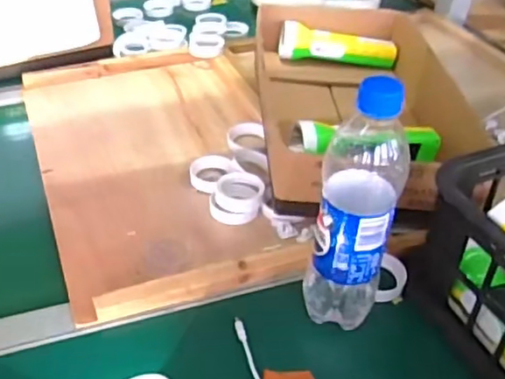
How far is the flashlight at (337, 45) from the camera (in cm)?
89.6
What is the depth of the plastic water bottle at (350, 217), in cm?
48.0
